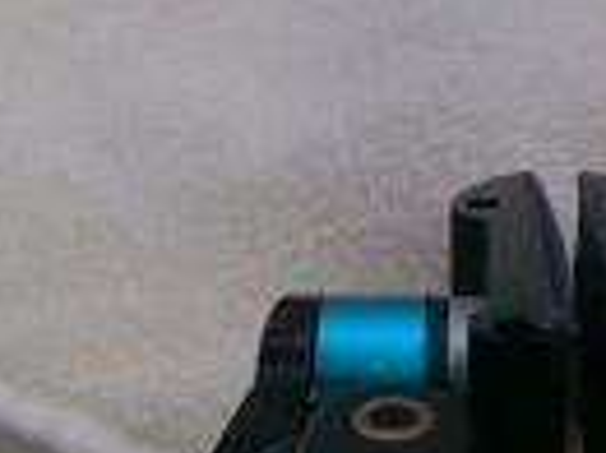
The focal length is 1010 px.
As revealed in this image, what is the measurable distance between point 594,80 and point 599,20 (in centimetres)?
2.1

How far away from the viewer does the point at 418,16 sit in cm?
23.4

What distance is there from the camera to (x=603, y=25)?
22.5 centimetres

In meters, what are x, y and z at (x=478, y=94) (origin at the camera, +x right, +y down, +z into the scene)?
(0.039, -0.029, 0.215)

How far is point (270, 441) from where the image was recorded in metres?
0.083

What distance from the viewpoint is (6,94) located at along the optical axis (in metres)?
0.237

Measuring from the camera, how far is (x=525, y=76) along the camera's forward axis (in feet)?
0.712

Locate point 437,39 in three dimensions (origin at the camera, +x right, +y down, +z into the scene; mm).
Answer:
(31, -43, 228)

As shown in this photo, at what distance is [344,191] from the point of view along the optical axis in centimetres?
20.5

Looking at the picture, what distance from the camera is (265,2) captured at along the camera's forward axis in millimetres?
245

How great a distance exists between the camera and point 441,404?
76mm

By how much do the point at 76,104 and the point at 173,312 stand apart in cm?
6.3

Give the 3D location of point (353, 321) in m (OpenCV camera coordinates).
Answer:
(0.005, 0.008, 0.091)

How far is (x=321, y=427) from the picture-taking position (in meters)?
0.074
